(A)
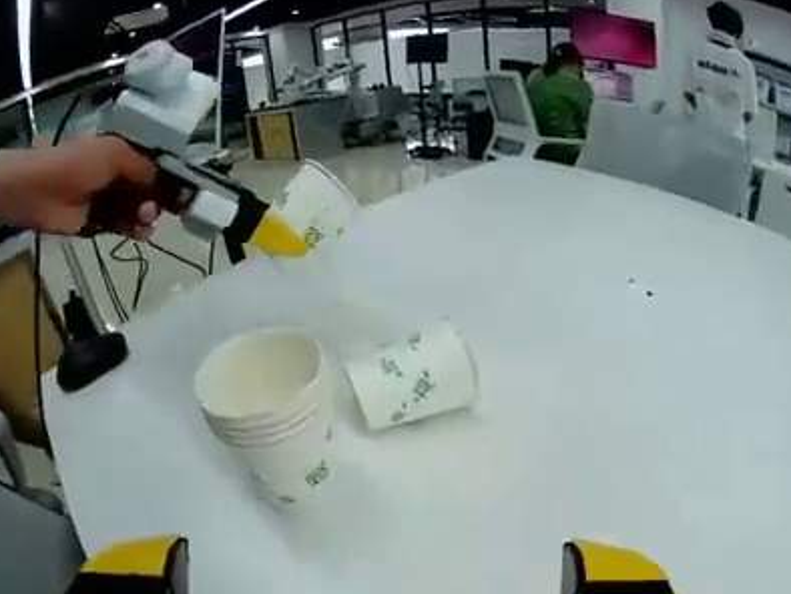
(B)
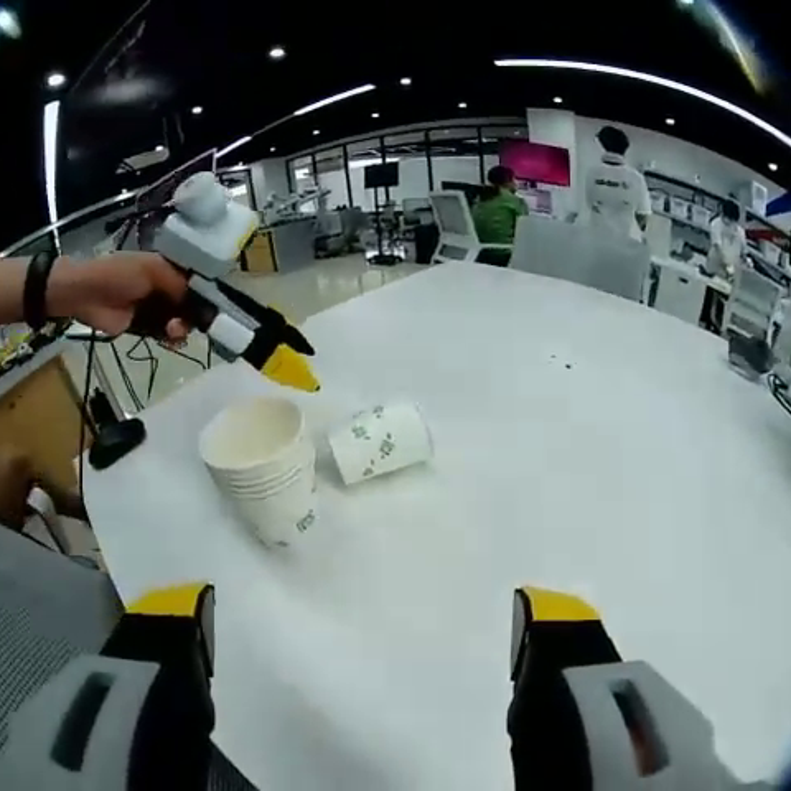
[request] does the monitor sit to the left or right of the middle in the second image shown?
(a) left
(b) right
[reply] (b)
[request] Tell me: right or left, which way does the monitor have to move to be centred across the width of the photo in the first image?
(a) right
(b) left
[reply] (b)
